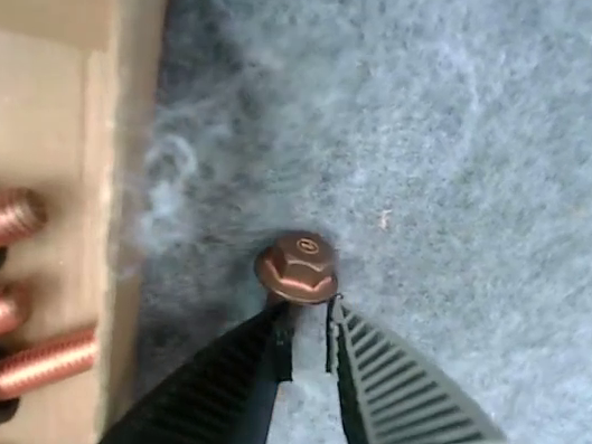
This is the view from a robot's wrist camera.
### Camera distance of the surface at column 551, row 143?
11.8 centimeters.

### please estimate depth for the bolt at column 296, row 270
I'd estimate 11.0 centimeters.

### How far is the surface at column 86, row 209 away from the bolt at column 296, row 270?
My estimate is 4.4 centimeters.

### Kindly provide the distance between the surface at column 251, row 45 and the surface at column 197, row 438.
They're about 6.9 centimeters apart.

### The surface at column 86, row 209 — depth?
The camera is 10.3 centimeters from the surface at column 86, row 209.

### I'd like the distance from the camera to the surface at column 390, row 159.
It's 11.0 centimeters away.

